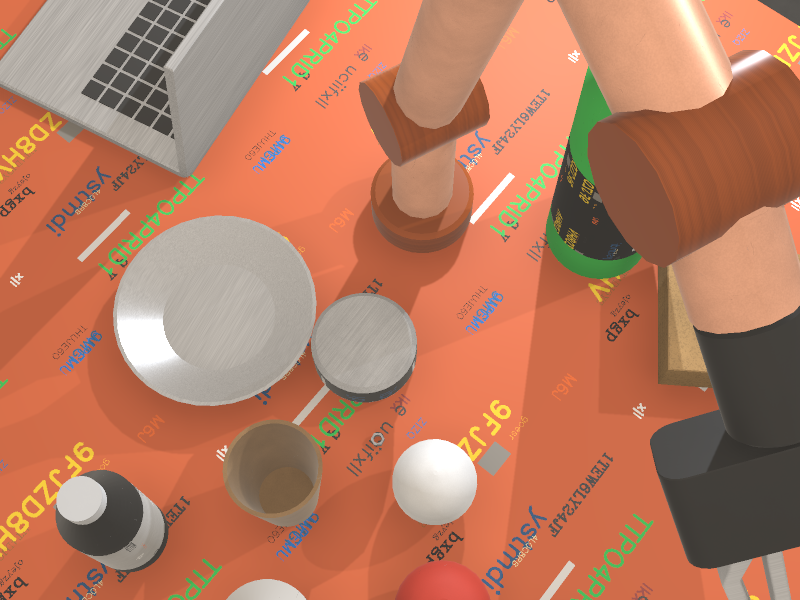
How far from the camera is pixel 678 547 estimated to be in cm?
86.4

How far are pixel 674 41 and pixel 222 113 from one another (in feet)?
1.964

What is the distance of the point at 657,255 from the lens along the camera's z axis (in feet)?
1.521

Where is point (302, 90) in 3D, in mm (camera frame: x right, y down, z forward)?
(-89, -190, 1014)

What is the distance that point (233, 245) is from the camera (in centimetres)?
94.6

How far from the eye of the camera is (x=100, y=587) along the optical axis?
85.8 centimetres

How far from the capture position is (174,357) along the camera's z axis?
36.14 inches

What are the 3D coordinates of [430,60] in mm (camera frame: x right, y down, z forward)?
(18, -141, 658)

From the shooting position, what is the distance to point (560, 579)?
85.7cm

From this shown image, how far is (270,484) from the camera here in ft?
2.890

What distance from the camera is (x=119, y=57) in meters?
1.013

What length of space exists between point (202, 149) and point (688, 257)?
59.5 cm

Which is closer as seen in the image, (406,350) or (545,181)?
(406,350)

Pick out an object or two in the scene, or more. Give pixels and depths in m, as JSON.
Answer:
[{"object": "bottle", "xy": [111, 521], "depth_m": 0.756}, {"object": "can", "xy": [364, 347], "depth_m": 0.888}]

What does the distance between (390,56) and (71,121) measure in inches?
11.57

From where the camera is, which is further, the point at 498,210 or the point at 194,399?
the point at 498,210

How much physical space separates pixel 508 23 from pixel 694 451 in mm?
252
